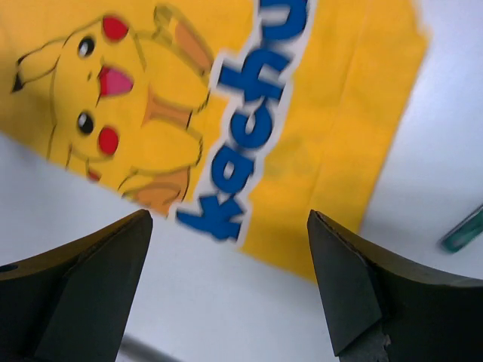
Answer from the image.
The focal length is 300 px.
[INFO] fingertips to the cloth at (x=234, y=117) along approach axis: 14.1 centimetres
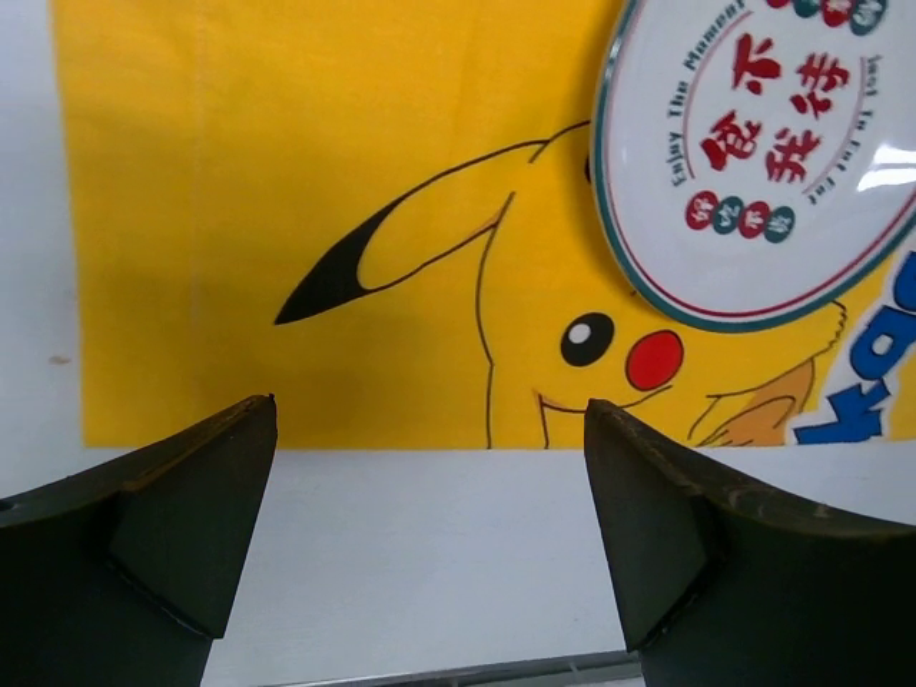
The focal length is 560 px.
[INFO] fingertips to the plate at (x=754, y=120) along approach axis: 16.0 centimetres
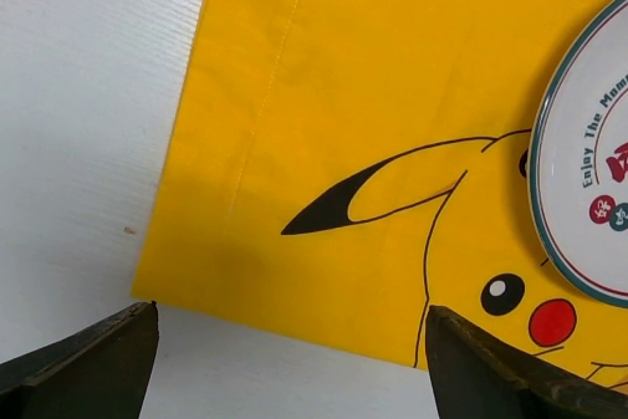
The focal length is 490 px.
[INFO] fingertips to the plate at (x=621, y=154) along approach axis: 16.0 centimetres
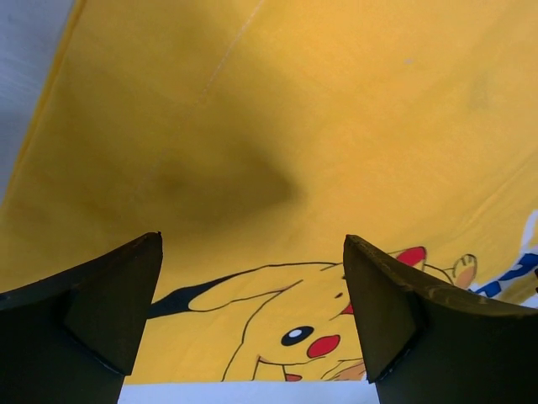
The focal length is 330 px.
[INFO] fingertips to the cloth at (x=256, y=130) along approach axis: 3.3 centimetres
